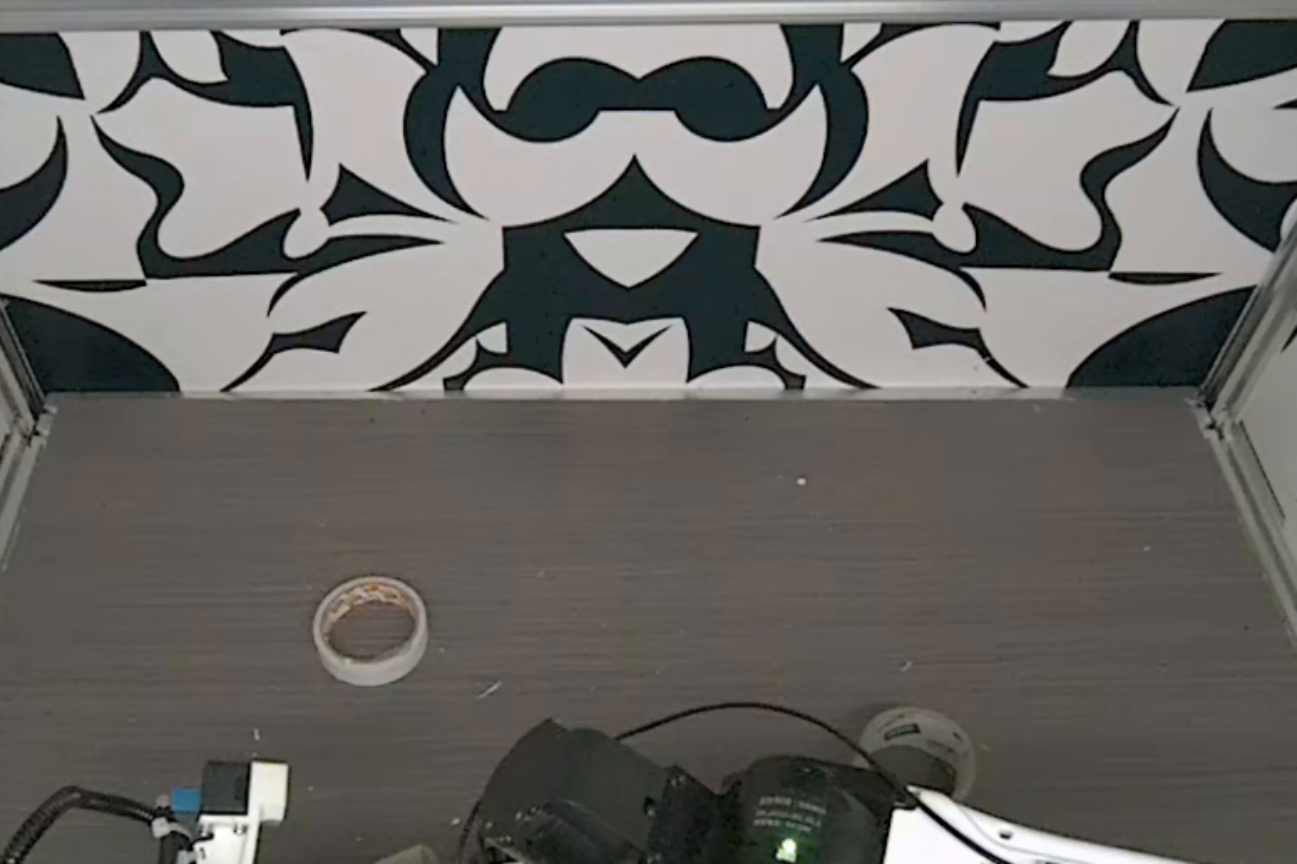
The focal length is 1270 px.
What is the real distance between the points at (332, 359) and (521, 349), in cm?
18.5
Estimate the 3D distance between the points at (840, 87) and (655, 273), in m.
0.232
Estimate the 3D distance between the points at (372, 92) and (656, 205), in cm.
26.1
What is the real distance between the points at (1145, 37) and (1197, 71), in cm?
5.8
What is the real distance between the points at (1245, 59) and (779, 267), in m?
0.404
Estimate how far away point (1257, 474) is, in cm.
123.5
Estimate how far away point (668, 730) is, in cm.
60.8
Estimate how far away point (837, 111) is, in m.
1.045
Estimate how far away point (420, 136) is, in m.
1.055
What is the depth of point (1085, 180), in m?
1.098
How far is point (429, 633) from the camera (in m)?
1.045
